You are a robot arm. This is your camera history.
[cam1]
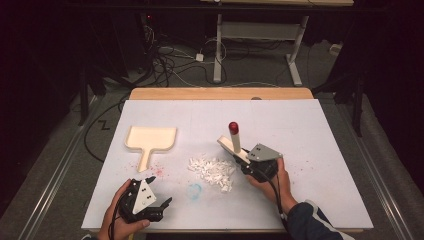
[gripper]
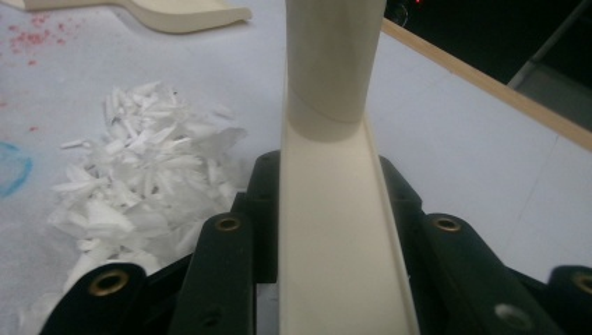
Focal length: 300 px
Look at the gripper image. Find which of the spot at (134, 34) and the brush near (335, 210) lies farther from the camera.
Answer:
spot at (134, 34)
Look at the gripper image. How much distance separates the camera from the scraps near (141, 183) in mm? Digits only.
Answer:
148
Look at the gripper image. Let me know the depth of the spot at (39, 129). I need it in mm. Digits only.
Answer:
173
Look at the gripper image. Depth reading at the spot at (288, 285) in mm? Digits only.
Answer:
67
